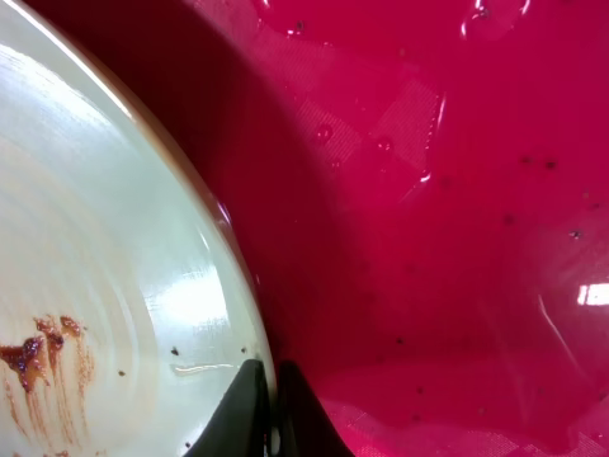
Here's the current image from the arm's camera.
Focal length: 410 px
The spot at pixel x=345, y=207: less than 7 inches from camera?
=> yep
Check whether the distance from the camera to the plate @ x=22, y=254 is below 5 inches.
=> yep
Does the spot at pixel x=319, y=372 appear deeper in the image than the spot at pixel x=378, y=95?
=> yep
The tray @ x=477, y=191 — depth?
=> 3.0 inches
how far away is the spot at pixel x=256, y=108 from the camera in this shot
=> 3.0 inches
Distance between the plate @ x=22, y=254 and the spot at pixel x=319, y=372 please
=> 3.1 inches
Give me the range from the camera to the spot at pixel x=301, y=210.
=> 3.3 inches
